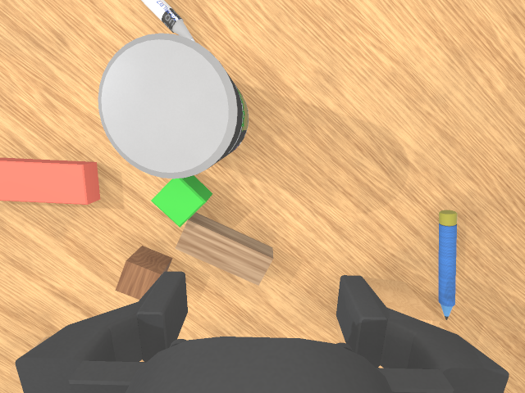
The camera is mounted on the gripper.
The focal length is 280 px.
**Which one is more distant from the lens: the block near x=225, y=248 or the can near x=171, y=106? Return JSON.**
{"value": "block"}

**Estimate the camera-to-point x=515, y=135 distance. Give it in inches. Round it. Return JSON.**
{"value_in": 10}

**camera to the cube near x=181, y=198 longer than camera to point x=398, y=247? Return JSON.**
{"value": false}

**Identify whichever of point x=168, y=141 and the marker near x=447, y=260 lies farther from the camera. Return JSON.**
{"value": "marker near x=447, y=260"}

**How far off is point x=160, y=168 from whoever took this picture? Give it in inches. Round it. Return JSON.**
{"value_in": 6}

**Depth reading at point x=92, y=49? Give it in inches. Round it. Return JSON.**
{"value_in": 9}

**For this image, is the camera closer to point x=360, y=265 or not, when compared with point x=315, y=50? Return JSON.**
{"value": false}

